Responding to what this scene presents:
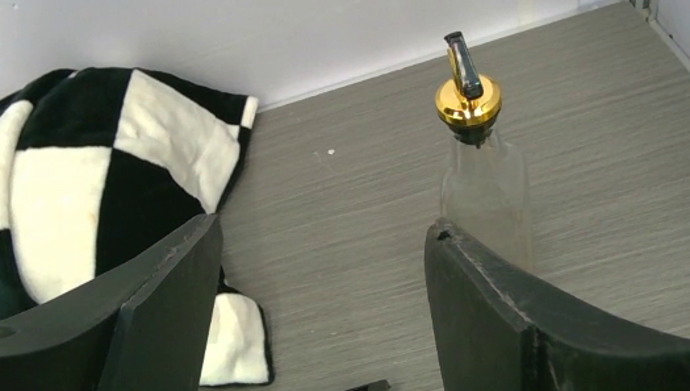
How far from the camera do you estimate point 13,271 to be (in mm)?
480

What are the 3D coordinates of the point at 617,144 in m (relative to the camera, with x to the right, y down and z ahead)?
(0.271, -0.052, 0.571)

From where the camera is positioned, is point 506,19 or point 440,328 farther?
point 506,19

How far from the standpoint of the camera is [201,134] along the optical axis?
65.8 cm

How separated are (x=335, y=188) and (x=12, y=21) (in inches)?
16.72

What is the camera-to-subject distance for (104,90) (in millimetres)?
599

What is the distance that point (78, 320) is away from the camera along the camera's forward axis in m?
0.080

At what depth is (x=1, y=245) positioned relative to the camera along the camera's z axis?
1.576 ft

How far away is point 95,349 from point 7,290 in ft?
1.592

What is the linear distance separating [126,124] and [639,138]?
51.9cm

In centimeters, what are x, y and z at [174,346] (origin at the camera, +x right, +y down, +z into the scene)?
(-3.2, 2.9, 10.9)

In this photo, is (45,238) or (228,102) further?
(228,102)

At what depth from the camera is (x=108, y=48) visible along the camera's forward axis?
680mm

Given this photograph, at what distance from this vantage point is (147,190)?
54.2cm

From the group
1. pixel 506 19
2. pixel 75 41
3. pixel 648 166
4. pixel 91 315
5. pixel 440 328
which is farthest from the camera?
pixel 506 19

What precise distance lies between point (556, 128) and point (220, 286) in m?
0.380

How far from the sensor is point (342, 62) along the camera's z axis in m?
0.737

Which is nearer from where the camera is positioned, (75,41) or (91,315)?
(91,315)

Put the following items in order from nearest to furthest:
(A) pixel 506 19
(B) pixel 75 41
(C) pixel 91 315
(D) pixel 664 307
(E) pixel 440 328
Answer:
(C) pixel 91 315 < (E) pixel 440 328 < (D) pixel 664 307 < (B) pixel 75 41 < (A) pixel 506 19

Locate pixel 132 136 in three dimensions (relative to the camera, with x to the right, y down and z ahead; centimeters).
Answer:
(-21.8, -6.1, 57.1)

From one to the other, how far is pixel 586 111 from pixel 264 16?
0.381 m

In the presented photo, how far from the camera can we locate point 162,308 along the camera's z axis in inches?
3.95

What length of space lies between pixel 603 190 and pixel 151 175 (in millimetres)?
437
